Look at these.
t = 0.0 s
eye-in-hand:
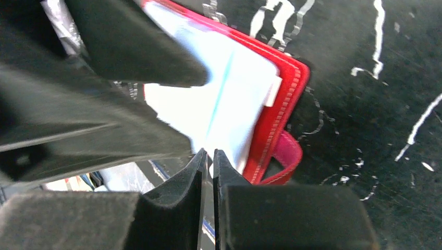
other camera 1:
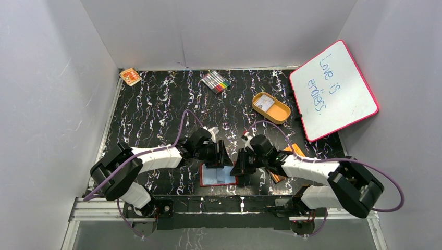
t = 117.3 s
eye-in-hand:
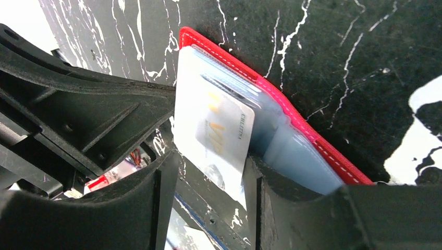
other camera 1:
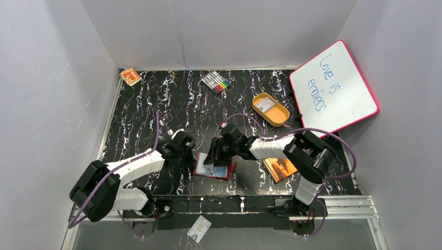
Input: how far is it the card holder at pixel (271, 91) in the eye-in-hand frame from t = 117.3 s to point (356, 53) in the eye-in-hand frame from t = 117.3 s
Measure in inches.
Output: about 1.6 inches
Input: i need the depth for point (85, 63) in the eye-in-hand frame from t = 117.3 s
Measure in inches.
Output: about 14.4 inches
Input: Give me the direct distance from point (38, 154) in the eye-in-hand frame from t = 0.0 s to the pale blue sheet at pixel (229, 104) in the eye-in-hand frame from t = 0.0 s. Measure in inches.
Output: about 4.1 inches
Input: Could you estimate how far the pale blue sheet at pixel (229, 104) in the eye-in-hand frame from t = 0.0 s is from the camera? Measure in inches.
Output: about 5.9 inches
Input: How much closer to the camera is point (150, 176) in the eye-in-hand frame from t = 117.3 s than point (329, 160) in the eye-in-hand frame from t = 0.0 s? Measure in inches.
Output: 1.2 inches
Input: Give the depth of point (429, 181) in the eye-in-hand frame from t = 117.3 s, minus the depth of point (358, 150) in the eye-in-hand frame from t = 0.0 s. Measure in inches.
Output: -1.2 inches
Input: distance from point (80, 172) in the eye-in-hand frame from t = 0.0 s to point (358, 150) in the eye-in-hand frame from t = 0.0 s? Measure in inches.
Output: about 5.3 inches
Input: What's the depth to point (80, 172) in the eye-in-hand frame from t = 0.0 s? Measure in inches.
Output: about 4.0 inches
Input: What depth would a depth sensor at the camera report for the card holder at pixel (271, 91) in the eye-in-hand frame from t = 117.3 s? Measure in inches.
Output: about 4.4 inches
